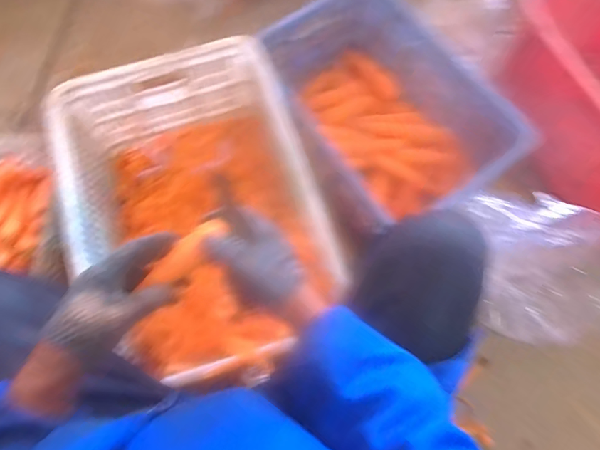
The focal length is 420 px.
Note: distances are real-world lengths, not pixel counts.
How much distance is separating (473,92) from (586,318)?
1.745 feet

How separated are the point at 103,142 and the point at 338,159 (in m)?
0.541

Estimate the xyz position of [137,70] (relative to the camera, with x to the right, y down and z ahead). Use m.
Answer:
(-0.324, -0.307, 0.821)

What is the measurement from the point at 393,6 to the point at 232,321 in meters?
0.816

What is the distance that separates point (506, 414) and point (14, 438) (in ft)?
3.142

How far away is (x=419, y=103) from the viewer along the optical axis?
984 millimetres

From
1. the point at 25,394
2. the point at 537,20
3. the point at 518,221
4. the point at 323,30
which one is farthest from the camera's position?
the point at 323,30

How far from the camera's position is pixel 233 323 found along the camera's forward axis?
739mm

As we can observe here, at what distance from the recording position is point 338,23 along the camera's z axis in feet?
3.244

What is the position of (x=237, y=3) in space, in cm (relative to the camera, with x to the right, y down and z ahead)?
(-18.6, -65.6, 122.7)

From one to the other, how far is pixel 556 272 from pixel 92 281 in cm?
90.2

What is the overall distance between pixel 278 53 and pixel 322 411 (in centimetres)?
78.1

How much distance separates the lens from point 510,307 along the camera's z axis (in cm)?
91.0

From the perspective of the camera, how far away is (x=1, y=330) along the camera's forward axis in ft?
1.723

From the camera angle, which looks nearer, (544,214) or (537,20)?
(544,214)

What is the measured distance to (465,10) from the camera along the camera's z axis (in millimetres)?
1095

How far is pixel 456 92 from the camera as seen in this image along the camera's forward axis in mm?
930

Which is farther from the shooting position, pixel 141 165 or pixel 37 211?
pixel 141 165

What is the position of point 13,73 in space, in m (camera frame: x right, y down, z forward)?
(-0.821, -0.432, 1.170)

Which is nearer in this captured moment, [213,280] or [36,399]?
[36,399]

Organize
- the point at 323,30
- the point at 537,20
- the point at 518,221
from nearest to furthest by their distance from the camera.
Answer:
the point at 518,221
the point at 537,20
the point at 323,30

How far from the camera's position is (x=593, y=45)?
3.622 feet

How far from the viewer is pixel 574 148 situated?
876 millimetres
